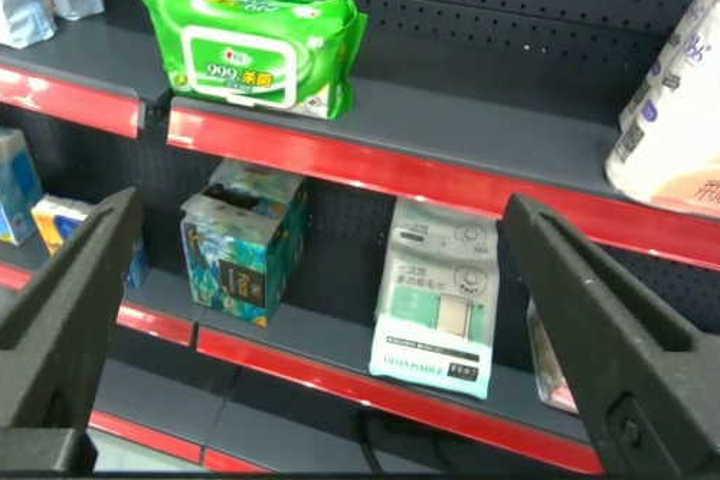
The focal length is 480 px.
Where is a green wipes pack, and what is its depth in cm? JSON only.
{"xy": [255, 45], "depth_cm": 42.3}
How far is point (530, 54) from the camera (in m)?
0.618
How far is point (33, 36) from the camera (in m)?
0.541
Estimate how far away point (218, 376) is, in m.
1.024
